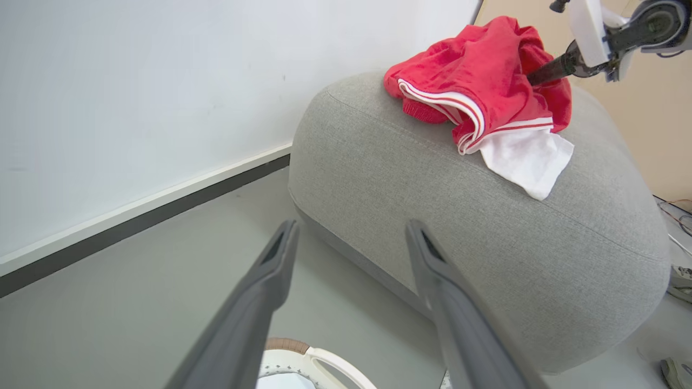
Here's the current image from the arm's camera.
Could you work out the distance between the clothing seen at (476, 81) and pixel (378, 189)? Around 17.8 centimetres.
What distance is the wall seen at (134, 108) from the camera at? Maybe 40.8 centimetres.
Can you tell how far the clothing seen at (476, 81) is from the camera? 28.2 centimetres or so.
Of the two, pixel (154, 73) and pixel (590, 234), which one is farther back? I'd go with pixel (154, 73).
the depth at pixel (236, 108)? I'd estimate 55.9 centimetres.
